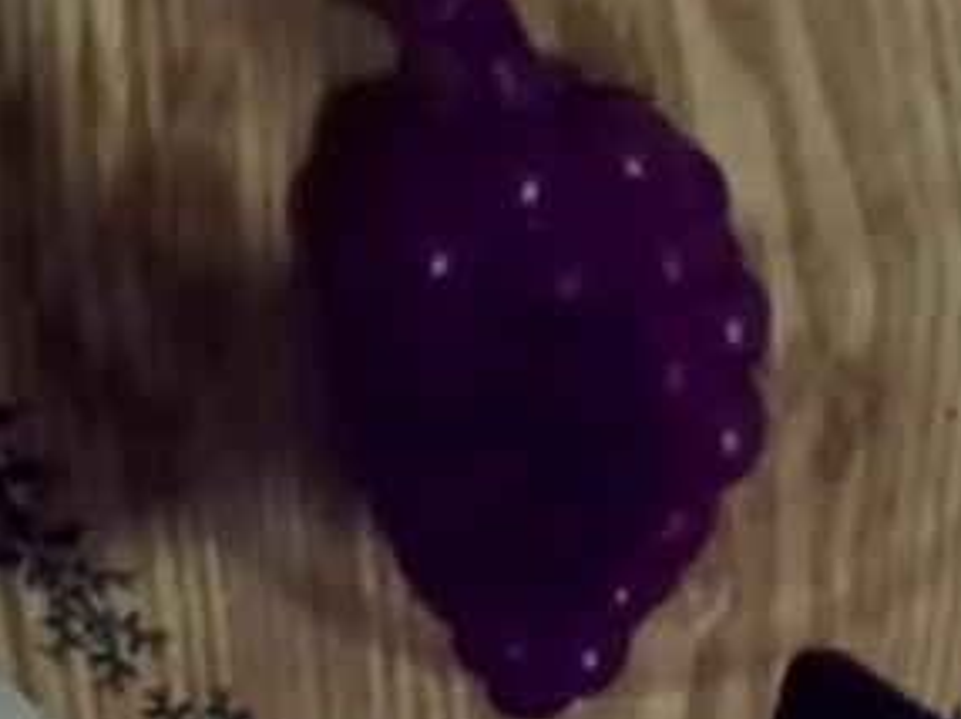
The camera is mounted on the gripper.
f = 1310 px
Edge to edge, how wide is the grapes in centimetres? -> That'd be about 8.7 centimetres.
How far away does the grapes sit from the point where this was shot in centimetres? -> Looks like 23.1 centimetres.
